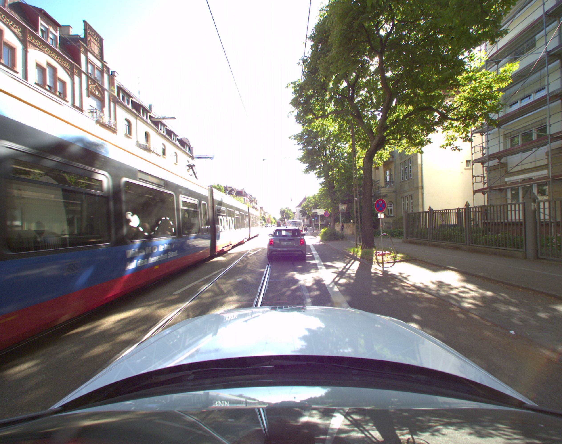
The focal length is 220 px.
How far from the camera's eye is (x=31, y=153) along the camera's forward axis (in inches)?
105

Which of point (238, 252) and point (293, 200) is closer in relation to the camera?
point (238, 252)

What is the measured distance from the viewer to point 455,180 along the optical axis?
22.1 meters

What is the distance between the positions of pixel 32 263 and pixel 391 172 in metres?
31.6

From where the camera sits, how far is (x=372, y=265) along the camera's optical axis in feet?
26.8

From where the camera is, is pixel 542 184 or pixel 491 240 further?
pixel 542 184

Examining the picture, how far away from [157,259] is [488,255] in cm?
1143

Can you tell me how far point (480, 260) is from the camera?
24.3 feet

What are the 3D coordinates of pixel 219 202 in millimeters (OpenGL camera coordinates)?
(-3008, 945, -10681)

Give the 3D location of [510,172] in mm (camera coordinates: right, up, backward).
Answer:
(14295, 3033, -13184)

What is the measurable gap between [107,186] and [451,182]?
2770 centimetres

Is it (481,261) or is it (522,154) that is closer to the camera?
(481,261)

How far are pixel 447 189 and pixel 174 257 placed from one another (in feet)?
85.5

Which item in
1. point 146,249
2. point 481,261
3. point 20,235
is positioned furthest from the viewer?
point 481,261

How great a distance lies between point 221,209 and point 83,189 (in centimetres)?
769

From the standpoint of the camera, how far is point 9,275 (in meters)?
2.39

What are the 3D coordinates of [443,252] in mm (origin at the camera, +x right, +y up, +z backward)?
(7292, -1354, -9584)

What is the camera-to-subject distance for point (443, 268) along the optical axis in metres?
6.95

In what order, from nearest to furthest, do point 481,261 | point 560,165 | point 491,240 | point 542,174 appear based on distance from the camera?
1. point 481,261
2. point 491,240
3. point 560,165
4. point 542,174

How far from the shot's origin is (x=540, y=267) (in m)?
6.05

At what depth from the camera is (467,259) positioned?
7688 millimetres

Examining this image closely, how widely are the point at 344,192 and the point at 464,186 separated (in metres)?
12.2

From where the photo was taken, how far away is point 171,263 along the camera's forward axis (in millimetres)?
5863
